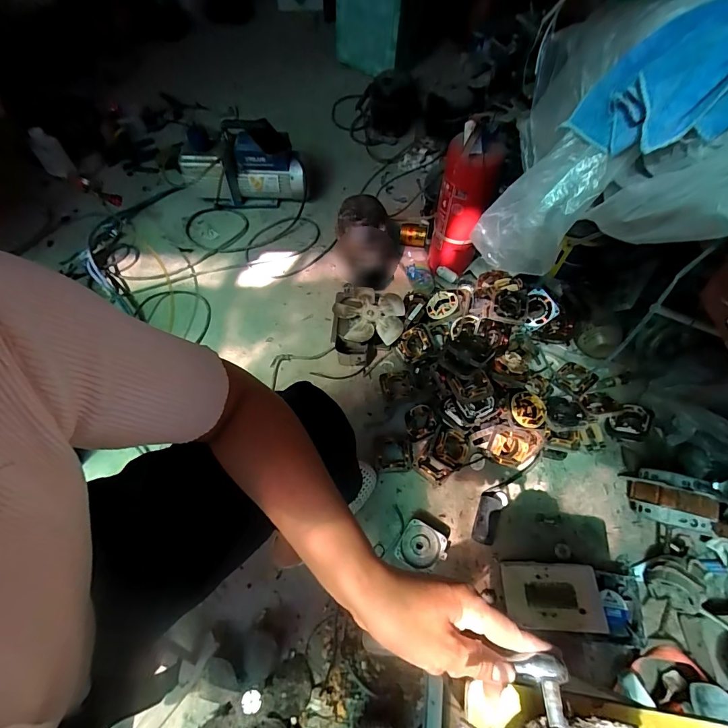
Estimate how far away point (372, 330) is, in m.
0.967
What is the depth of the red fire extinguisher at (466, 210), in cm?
100.1
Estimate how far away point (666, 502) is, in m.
0.714
